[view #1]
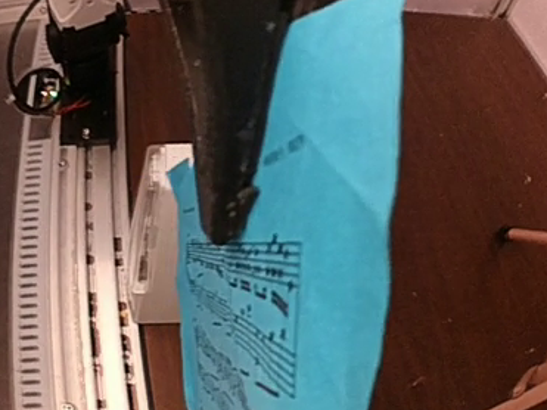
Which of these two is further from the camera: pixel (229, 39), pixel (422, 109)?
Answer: pixel (422, 109)
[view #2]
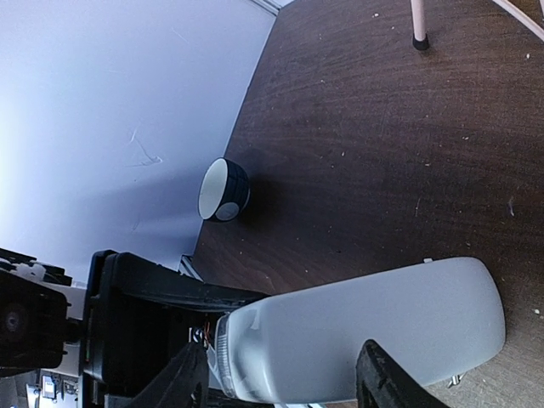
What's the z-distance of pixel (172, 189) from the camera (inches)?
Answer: 26.1
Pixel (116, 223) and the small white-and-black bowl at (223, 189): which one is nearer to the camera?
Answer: small white-and-black bowl at (223, 189)
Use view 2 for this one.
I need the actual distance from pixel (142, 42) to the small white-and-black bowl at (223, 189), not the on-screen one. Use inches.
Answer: 16.9
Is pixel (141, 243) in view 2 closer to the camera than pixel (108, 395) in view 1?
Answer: No.
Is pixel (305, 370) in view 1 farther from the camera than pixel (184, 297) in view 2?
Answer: No.
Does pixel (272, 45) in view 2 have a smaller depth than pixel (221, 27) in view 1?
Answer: No.
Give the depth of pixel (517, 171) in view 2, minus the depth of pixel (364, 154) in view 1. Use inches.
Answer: 4.7
